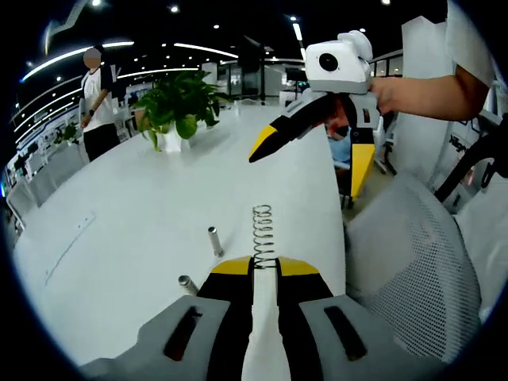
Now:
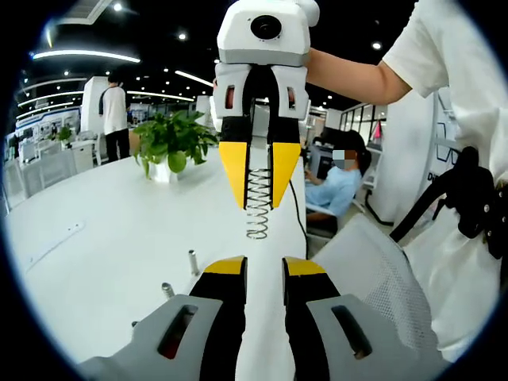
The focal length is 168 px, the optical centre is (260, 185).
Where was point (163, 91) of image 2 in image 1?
[164, 66]
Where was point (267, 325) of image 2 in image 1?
hidden
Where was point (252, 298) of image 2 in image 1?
hidden
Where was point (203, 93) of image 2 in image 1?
[207, 60]
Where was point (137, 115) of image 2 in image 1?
[142, 94]
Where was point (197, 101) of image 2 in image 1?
[202, 69]
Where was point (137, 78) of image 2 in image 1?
[135, 60]
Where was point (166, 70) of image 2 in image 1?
[164, 45]
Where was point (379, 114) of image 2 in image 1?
[393, 70]
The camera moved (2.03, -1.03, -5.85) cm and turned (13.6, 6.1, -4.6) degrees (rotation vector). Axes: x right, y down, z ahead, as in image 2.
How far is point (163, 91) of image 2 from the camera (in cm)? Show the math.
In image 1: (164, 66)
Lens distortion: too large to triangulate
Depth by eye ≈ 466.2 cm
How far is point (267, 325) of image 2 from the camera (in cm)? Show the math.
In image 1: hidden, so can't triangulate
Depth by eye ≈ 18.9 cm
